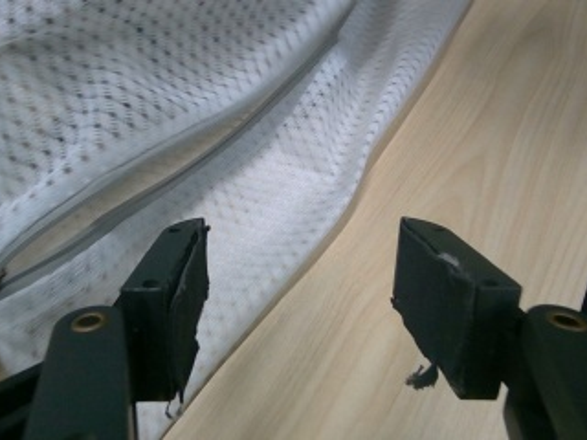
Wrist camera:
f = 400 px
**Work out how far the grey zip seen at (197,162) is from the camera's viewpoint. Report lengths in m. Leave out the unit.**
0.180

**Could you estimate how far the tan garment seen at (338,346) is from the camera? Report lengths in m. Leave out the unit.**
not in this picture

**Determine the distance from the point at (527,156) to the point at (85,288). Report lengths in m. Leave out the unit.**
0.212

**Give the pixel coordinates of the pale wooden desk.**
(470,138)

